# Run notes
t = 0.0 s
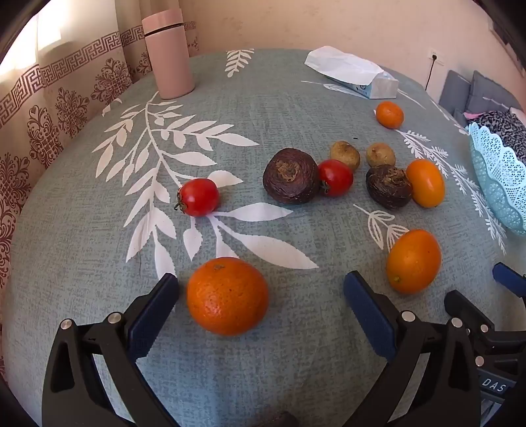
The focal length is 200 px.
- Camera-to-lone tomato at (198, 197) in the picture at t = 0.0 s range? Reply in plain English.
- Close to 0.124 m.
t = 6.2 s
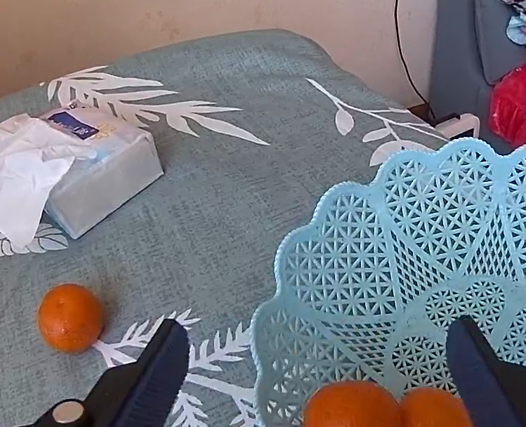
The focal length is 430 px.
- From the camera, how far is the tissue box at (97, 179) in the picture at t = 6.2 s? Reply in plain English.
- 0.291 m or so.
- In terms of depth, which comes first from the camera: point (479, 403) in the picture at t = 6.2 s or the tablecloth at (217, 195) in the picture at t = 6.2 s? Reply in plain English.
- Should be point (479, 403) in the picture at t = 6.2 s.
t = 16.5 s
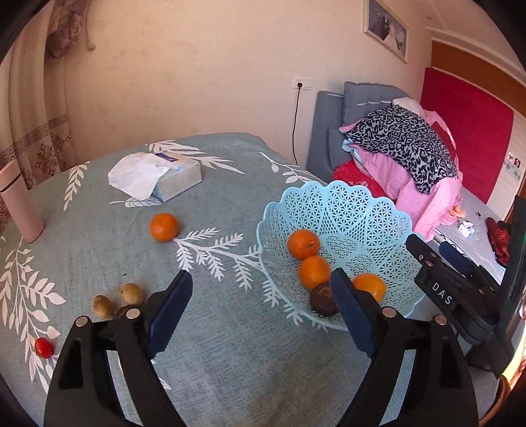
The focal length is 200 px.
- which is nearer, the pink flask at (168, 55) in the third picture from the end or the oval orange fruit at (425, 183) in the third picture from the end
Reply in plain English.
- Going with the oval orange fruit.
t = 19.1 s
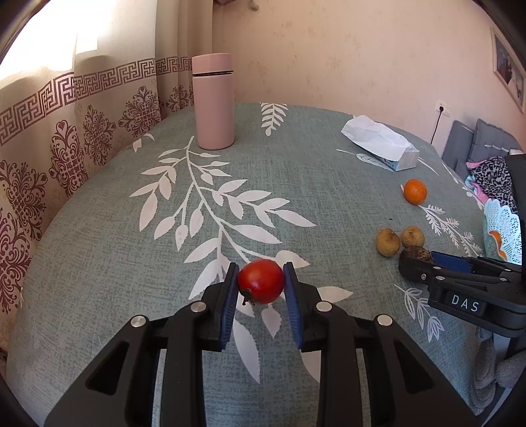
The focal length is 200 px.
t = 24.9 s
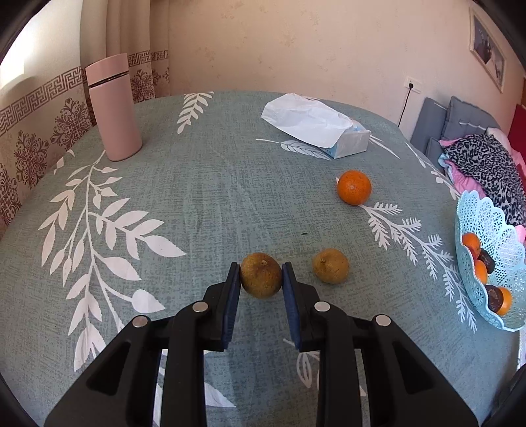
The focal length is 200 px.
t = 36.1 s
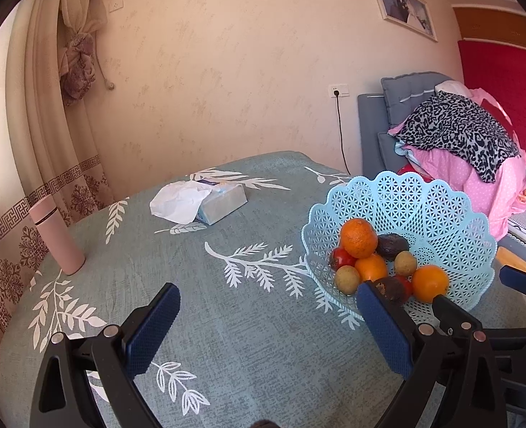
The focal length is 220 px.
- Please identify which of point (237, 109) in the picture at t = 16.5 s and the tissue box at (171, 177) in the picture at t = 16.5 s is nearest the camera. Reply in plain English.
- The closer one is the tissue box at (171, 177) in the picture at t = 16.5 s.
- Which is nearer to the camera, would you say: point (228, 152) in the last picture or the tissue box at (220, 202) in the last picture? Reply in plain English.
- The tissue box at (220, 202) in the last picture is closer.
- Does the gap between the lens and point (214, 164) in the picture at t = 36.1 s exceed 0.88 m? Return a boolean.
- True
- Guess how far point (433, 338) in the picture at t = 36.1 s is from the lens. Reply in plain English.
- 0.052 m, roughly.
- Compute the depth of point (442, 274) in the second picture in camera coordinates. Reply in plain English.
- Its depth is about 0.228 m.
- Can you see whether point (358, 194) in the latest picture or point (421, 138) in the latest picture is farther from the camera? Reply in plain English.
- Point (421, 138) in the latest picture, I'd say.
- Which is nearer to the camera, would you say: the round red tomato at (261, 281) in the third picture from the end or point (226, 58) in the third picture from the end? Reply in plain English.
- The round red tomato at (261, 281) in the third picture from the end, I think.
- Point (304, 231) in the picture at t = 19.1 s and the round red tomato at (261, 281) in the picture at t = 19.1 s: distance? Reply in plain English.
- About 0.100 m, straight-line.
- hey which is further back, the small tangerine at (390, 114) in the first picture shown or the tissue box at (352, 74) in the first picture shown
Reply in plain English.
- It would be the tissue box.
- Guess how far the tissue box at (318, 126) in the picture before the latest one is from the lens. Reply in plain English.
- Maybe 0.250 m.
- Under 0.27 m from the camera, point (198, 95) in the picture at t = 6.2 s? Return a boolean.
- False
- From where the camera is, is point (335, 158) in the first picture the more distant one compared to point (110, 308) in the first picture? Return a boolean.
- True
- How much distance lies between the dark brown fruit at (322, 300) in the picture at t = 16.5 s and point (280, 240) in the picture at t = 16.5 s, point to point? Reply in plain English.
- I get 0.099 m.
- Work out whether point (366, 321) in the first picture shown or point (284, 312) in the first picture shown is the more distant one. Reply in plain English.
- Probably point (284, 312) in the first picture shown.
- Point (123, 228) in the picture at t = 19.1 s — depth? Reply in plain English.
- Its depth is about 0.173 m.
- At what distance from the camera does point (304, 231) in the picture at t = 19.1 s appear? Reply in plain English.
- It's roughly 0.193 m from the lens.
